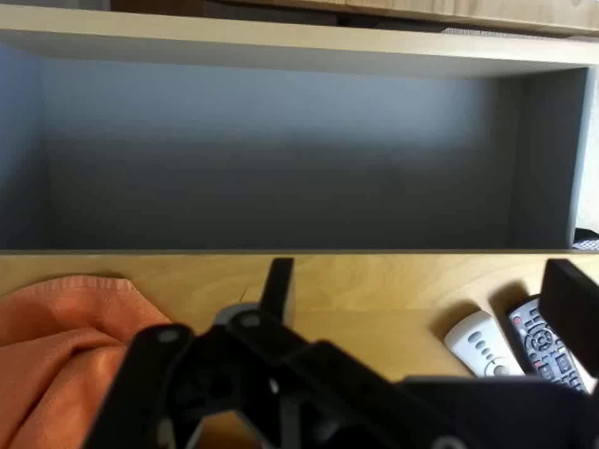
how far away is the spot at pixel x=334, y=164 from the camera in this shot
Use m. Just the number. 0.723
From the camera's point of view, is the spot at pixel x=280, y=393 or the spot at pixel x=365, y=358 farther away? spot at pixel x=365, y=358
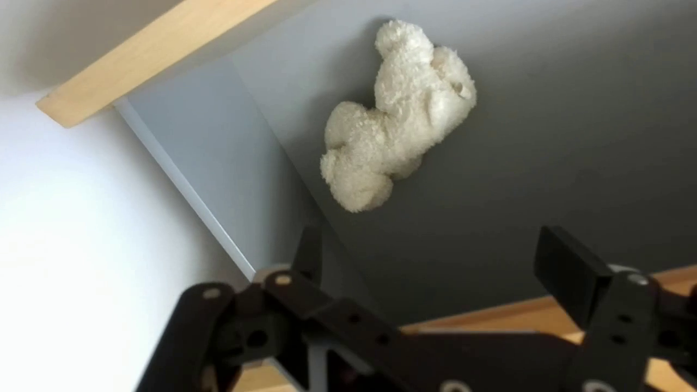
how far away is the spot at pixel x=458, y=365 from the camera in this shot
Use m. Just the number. 0.076
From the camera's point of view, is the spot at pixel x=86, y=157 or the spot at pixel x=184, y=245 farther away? spot at pixel x=184, y=245
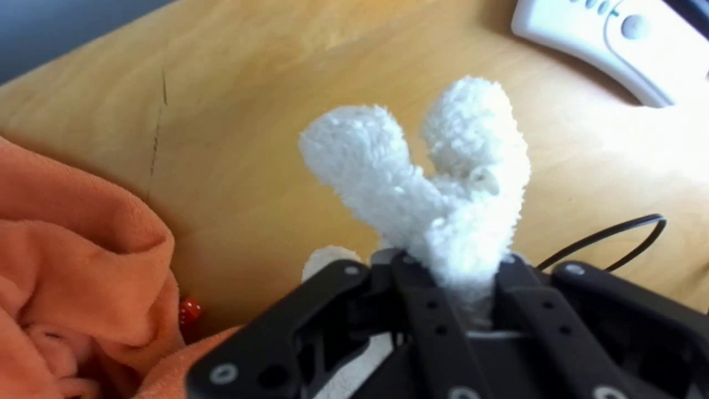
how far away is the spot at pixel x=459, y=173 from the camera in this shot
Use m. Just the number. 0.132
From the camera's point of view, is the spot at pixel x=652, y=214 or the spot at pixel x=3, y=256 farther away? spot at pixel x=652, y=214
